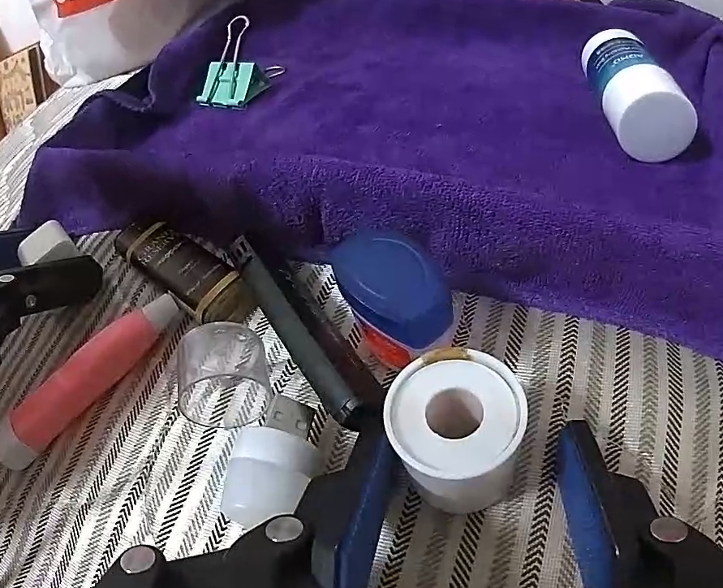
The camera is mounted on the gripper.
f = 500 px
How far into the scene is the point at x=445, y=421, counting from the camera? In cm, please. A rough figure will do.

10 centimetres.

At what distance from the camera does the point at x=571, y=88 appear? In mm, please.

223 millimetres.

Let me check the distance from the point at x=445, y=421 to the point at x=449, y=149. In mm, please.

131 millimetres.

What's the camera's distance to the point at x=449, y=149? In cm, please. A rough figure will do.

20 centimetres.

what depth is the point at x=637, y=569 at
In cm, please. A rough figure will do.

6 centimetres.

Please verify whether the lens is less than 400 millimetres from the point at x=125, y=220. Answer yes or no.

Yes.

